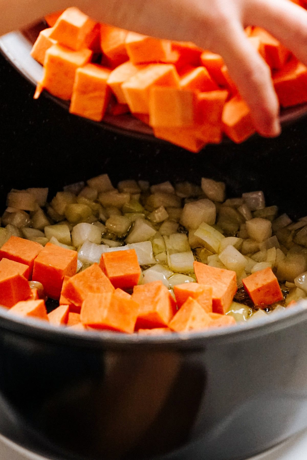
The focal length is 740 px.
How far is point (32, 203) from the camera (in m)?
0.356
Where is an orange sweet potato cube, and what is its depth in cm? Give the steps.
Location: (110, 312)
Endpoints: (81, 308), (137, 315)
Apparent span = √((137 - 81)² + (315 - 308)²) = 56 px
Physical span ≈ 2.0 cm
Distance from the camera = focal length × physical span / apparent span = 740 × 2.0 / 56 = 26.4 cm
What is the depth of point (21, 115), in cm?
34.0
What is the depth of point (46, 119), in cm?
34.5
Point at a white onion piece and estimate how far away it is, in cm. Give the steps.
Location: (198, 214)
Endpoints: (180, 220), (215, 207)
Apparent span = √((215 - 180)² + (220 - 207)²) = 37 px
Physical span ≈ 1.8 cm
Distance from the camera = focal length × physical span / apparent span = 740 × 1.8 / 37 = 36.0 cm
